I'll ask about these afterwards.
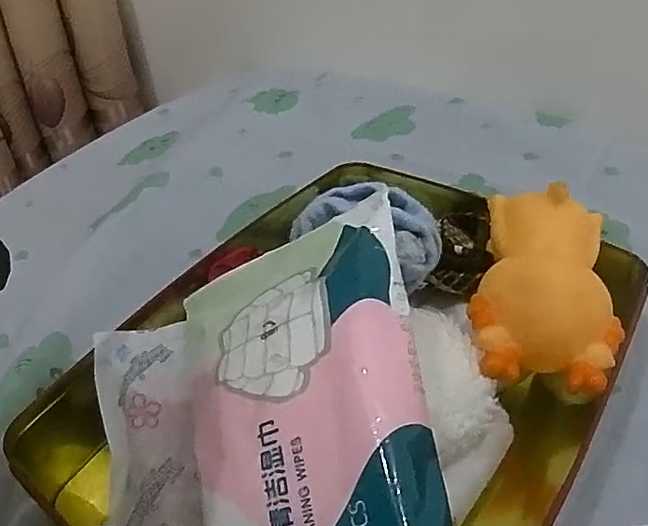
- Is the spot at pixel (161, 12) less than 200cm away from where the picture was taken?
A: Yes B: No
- A
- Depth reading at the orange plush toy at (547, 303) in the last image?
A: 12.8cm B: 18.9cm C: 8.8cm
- B
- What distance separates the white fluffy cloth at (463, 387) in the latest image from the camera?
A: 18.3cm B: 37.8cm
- A
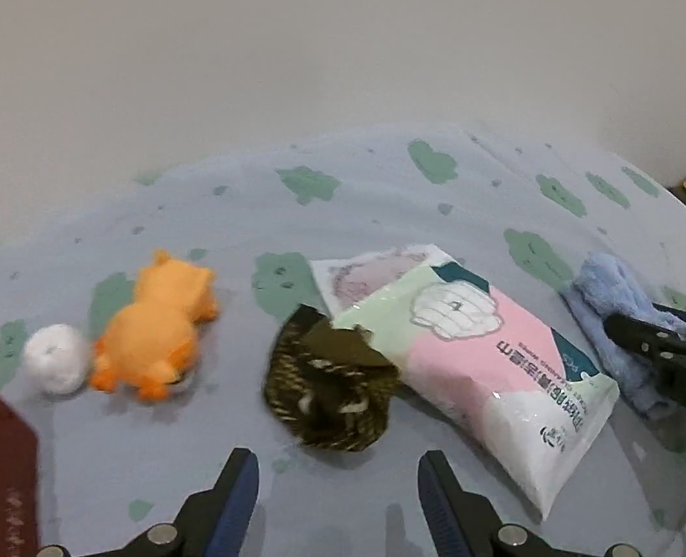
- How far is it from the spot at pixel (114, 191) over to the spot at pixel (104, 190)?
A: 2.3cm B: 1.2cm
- B
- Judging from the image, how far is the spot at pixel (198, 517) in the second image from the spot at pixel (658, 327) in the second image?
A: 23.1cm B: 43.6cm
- A
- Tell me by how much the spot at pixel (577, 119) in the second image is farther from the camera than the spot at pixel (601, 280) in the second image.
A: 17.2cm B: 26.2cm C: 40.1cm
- B
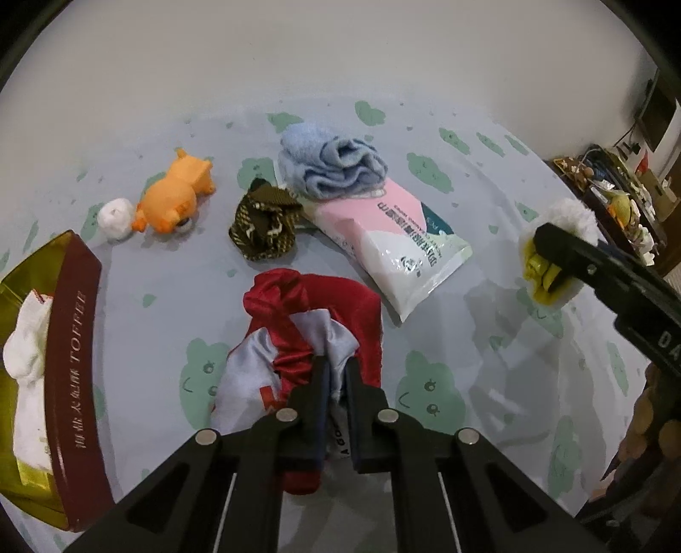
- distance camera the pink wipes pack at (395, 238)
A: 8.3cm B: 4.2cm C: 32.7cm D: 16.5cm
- D
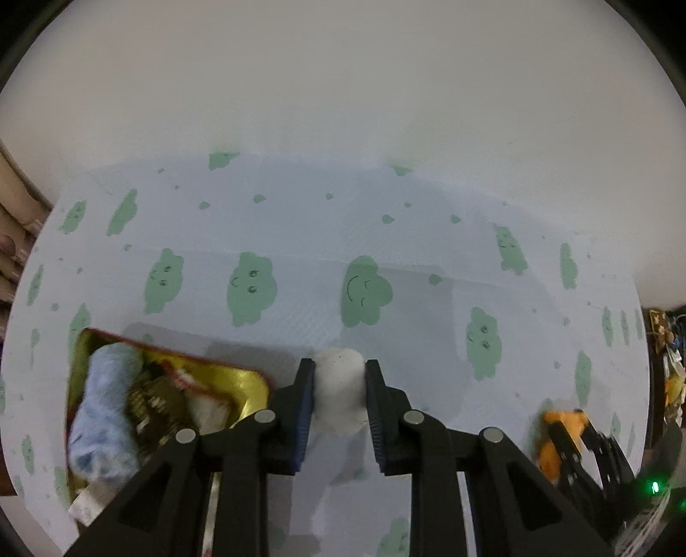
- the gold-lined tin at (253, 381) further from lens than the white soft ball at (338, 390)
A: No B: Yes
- B
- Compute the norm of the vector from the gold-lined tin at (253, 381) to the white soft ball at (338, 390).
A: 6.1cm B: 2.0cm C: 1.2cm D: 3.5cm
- A
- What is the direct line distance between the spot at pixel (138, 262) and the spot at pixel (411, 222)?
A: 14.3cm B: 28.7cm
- B
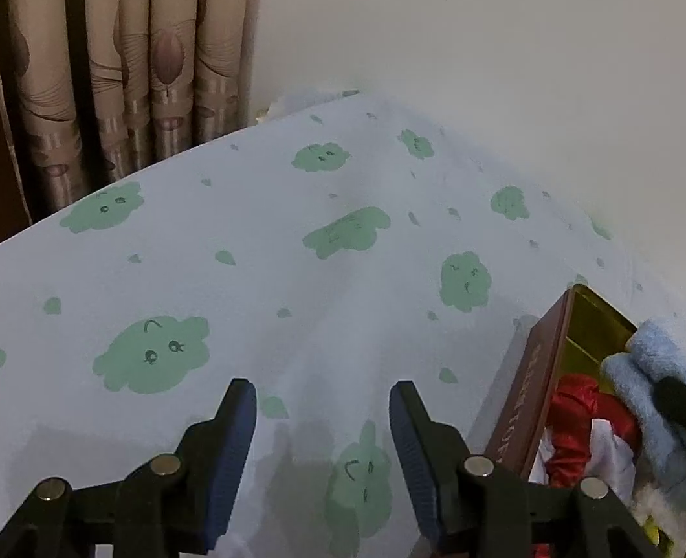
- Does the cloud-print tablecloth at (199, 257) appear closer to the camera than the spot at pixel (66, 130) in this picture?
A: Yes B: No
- A
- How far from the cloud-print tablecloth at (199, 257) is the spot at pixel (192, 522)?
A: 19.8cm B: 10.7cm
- A
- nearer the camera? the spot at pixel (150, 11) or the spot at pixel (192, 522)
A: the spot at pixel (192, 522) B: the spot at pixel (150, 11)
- A
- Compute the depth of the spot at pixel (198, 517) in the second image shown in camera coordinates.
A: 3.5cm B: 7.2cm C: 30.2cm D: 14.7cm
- B
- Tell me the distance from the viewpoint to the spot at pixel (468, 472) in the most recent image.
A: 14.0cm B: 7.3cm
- B
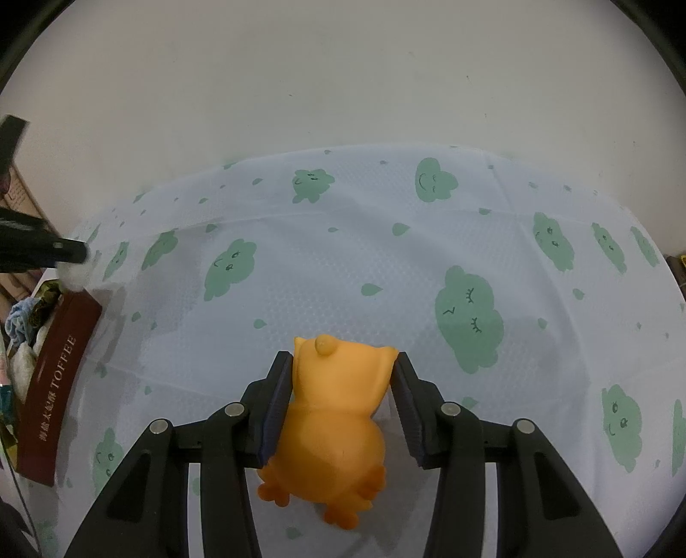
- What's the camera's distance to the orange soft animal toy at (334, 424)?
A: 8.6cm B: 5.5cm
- A
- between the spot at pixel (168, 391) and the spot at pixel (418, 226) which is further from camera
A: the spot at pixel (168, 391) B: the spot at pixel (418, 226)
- B
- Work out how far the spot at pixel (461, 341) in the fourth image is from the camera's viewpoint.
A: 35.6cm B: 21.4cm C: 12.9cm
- B
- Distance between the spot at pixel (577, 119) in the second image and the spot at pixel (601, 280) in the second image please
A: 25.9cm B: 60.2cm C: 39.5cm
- C
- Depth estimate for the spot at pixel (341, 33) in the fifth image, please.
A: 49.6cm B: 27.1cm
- A
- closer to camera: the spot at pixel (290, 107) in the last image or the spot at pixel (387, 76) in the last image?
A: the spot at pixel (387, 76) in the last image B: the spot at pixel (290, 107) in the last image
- A
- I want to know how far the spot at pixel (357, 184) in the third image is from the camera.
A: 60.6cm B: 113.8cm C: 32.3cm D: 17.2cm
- D
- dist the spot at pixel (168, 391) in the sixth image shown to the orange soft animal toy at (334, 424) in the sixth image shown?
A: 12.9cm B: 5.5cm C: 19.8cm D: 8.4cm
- A
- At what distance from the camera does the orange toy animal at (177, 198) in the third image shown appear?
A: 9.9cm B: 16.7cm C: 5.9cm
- B
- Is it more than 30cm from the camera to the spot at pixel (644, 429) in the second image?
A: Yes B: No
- B
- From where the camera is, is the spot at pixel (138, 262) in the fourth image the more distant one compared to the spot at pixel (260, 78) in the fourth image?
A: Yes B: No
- A
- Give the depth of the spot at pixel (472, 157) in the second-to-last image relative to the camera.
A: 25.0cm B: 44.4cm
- B
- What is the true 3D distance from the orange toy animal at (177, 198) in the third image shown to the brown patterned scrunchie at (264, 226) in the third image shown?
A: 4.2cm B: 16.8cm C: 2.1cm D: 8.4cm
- D
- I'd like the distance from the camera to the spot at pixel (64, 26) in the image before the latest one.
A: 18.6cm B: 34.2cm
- B
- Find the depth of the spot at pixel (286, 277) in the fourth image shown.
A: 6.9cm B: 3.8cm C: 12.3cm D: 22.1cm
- D
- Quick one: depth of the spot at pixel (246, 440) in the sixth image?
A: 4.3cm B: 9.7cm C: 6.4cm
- C
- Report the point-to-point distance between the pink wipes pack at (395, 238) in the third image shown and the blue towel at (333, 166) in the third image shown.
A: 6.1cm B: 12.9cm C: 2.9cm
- A
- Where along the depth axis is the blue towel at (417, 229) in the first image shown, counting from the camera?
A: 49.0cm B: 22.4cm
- B
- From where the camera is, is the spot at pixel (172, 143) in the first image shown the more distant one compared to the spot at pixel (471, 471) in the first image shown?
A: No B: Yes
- B
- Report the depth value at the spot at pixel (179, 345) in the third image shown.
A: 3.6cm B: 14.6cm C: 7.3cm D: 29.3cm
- B
